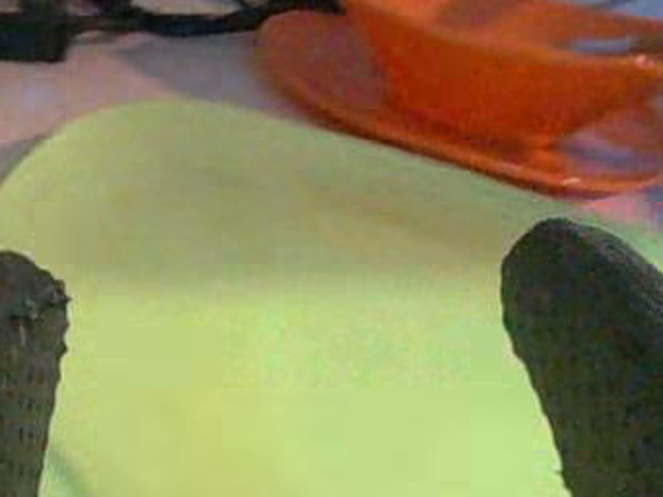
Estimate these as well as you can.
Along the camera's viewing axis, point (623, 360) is 0.08 meters out.
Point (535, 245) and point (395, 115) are 0.28 meters apart.
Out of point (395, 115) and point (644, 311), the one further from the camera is point (395, 115).
